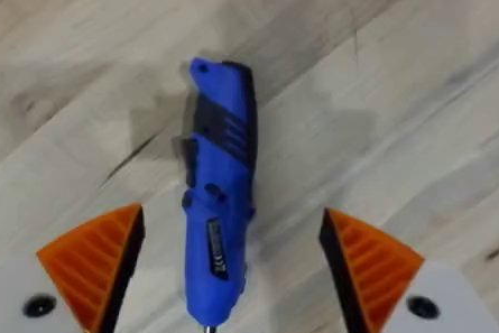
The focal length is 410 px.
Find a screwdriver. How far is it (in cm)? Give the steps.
Position in the image: (220, 145)
Opposite edges: (182, 200), (253, 203)
Size in the image = sqrt((253 - 182)^2 + (203 - 200)^2) = 71 px
Physical size: about 5.1 cm
Depth = focal length * physical size / size in the image = 410 * 5.1 / 71 = 29.5 cm
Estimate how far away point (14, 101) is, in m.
0.291
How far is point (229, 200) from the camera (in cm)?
28.1
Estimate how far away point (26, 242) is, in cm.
32.3
